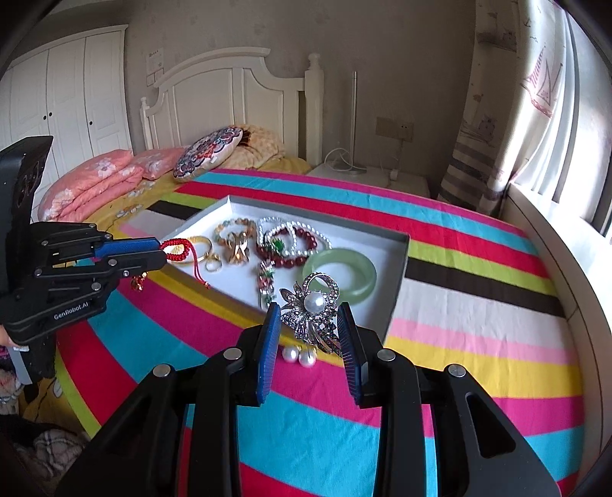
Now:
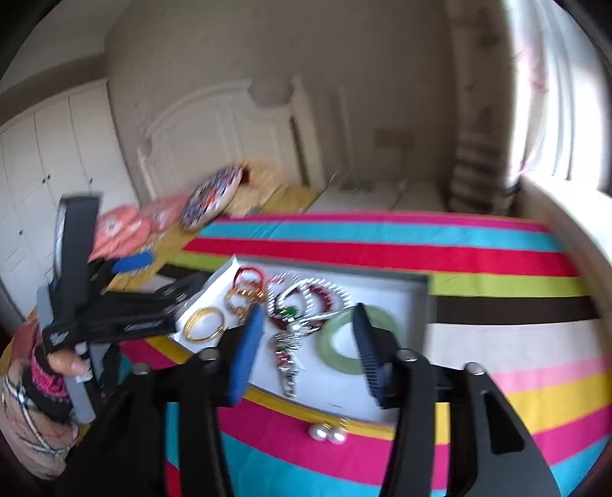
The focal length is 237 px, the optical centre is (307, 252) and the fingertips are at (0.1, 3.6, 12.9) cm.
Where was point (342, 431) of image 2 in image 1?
[312, 353]
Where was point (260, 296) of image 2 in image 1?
[249, 231]
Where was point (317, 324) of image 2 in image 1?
[301, 259]
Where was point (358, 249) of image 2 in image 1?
[346, 208]
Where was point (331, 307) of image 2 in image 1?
[315, 247]
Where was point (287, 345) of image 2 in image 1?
[270, 272]
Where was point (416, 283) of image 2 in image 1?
[395, 241]
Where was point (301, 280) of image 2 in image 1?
[289, 222]
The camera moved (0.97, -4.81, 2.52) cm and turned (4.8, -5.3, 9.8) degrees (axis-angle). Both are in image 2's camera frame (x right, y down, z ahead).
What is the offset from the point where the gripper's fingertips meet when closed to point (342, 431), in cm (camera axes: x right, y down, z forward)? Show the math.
Same point in image 1: (312, 353)
Lens distortion: too large to triangulate
Estimated depth ≈ 14.8 cm
Right of the camera ≈ 2.8 cm
Down from the camera ≈ 14.3 cm
From the fingertips = (right, down, depth) - fingertips = (2.8, 14.3, 14.8) - (0.1, 3.6, 12.9) = (2.7, 10.7, 1.9) cm
Would the fingertips close on that exact spot? no
